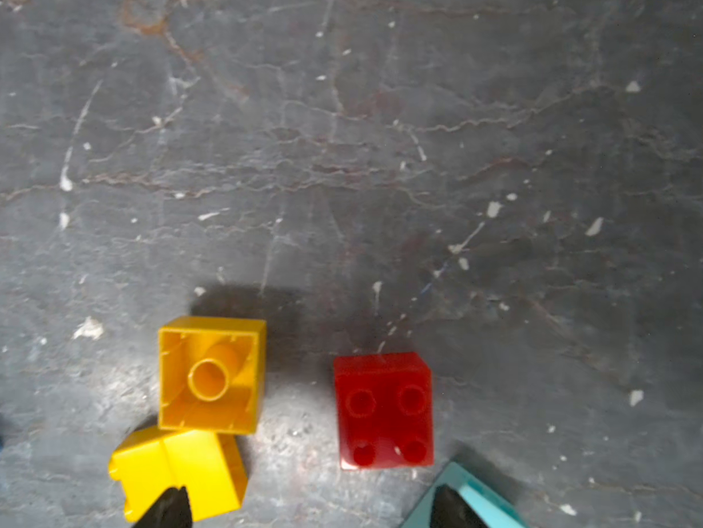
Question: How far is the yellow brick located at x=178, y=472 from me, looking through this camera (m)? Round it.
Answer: 0.13 m

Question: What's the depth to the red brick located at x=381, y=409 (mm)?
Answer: 125 mm

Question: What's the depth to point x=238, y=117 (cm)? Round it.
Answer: 14 cm

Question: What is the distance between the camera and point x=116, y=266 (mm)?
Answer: 135 mm

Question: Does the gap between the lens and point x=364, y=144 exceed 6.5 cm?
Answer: yes

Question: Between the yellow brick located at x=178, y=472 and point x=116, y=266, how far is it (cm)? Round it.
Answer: 7 cm

